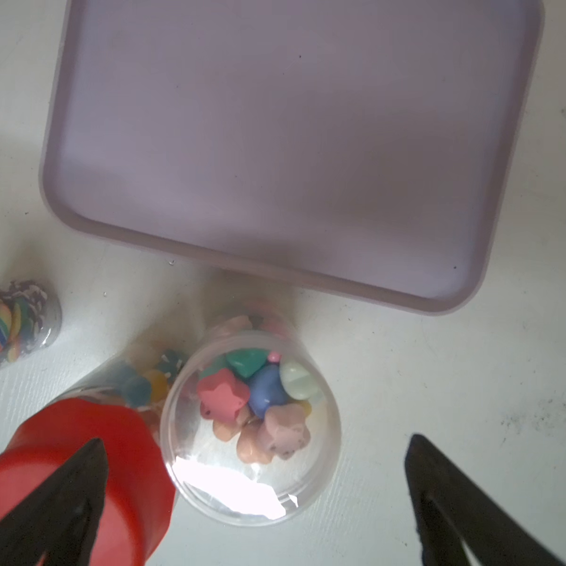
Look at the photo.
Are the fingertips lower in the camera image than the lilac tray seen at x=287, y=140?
Yes.
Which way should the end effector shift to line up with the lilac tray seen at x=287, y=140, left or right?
Pretty sure it's right.
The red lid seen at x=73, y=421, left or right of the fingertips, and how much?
Just about 0.065 meters to the left.
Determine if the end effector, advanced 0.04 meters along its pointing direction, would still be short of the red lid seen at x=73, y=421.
No.
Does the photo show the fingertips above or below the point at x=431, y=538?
In the photo, the fingertips are above the point at x=431, y=538.
